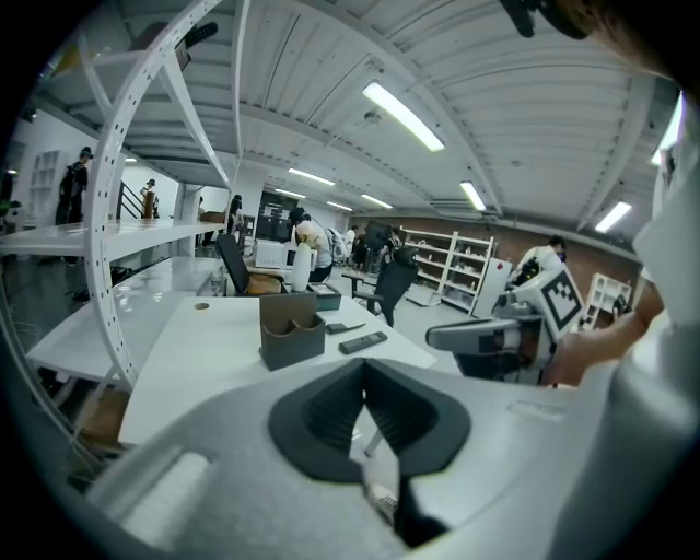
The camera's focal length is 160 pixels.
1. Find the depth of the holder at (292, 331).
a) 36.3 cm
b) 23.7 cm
a
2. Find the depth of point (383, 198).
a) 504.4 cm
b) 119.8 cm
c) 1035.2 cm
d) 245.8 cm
a
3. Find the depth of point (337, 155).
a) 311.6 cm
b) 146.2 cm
a
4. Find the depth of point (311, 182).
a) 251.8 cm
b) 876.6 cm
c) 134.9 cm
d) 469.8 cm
d
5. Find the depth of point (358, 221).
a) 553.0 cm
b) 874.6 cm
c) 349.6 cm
a
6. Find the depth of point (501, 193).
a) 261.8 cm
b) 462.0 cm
a
